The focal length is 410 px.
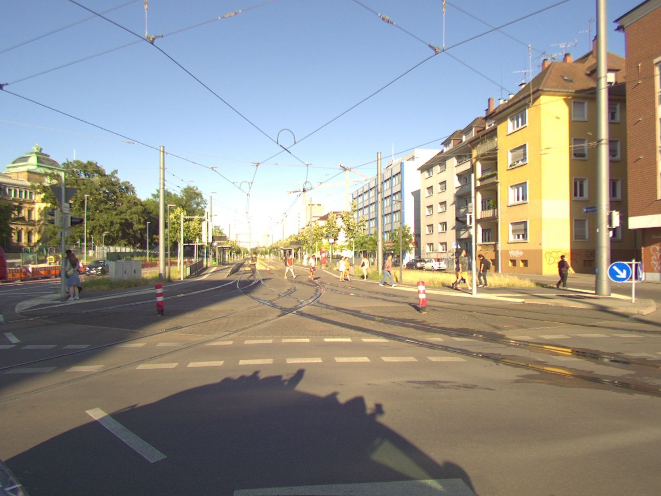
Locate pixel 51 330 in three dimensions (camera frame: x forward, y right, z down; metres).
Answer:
(8.72, -6.14, 1.77)

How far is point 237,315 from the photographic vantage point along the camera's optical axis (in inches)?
441

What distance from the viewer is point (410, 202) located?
7317 cm

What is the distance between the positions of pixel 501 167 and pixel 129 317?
3814cm

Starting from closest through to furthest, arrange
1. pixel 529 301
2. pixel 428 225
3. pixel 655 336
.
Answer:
pixel 655 336 < pixel 529 301 < pixel 428 225

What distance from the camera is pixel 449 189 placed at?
56273 mm

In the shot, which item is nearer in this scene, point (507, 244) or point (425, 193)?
point (507, 244)

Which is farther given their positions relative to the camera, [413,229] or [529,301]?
[413,229]

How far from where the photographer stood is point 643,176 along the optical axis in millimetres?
27043

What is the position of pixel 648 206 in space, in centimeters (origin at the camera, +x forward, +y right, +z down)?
(2676, 1964, -249)

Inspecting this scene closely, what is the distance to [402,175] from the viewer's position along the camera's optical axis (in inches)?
2873

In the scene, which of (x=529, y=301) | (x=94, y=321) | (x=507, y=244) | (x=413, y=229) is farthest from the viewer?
(x=413, y=229)

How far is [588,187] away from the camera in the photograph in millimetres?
35945

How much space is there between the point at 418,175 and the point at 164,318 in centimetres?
6757

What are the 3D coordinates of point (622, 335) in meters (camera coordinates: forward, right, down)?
(8.17, 5.53, 1.62)

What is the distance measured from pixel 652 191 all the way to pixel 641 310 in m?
20.1

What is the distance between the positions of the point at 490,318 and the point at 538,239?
1127 inches

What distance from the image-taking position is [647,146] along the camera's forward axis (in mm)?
26752

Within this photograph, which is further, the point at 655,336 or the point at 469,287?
the point at 469,287

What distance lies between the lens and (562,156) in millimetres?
35572

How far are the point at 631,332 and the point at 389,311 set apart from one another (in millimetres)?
5309

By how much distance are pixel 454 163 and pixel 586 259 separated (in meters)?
23.1

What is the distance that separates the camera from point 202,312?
1143 centimetres
